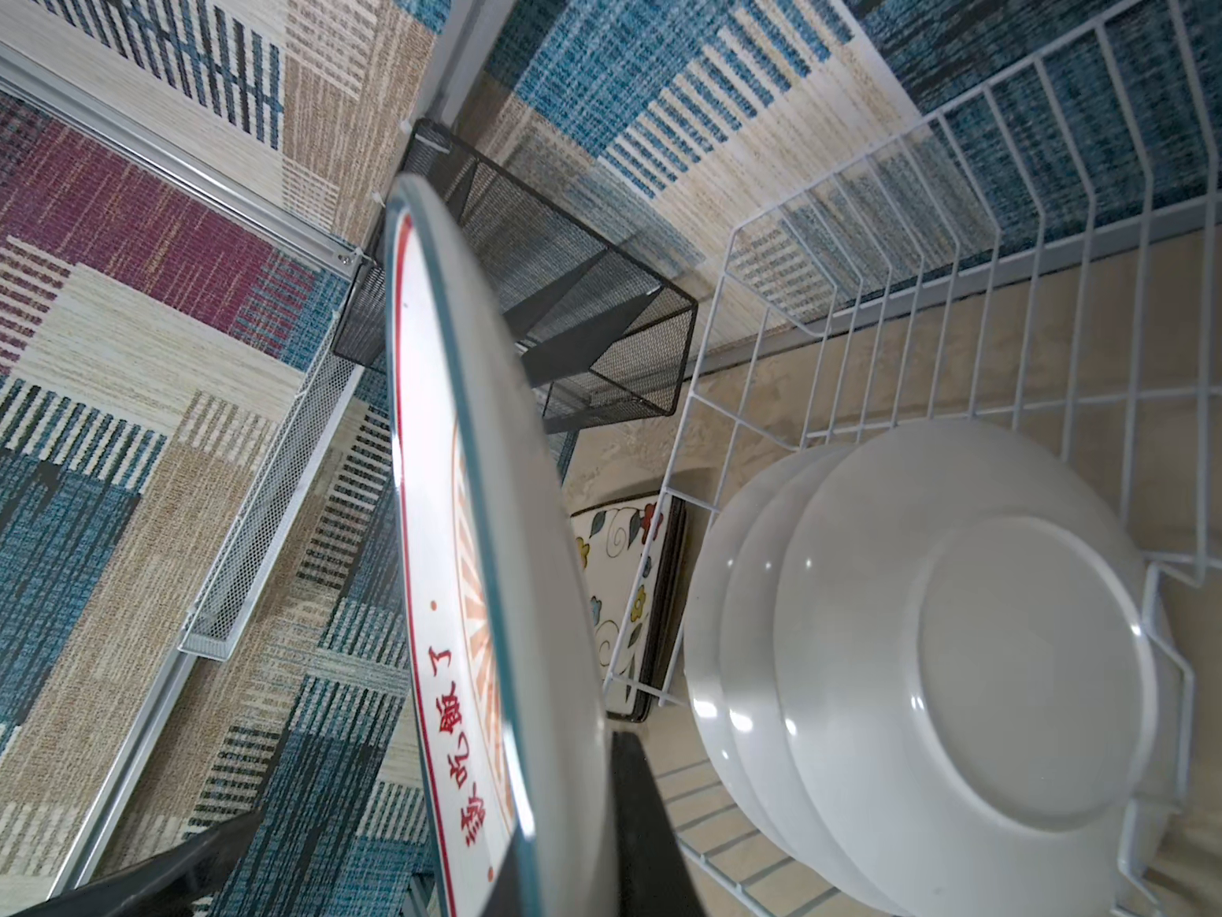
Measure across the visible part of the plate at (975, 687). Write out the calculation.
True span ≈ 15.3 cm
Edges: (796, 724), (1147, 640)
Span in pixels = √((1147 − 796)² + (724 − 640)²) = 361 px
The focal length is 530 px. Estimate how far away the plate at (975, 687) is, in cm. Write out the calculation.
Depth = focal length × true span / span in pixels = 530 × 15.3 / 361 = 22.5 cm
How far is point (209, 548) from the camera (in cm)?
67.6
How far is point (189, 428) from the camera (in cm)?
67.1
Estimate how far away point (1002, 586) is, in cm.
21.6
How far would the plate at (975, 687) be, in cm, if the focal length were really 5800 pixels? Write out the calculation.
Depth = focal length × true span / span in pixels = 5800 × 15.3 / 361 = 245.8 cm
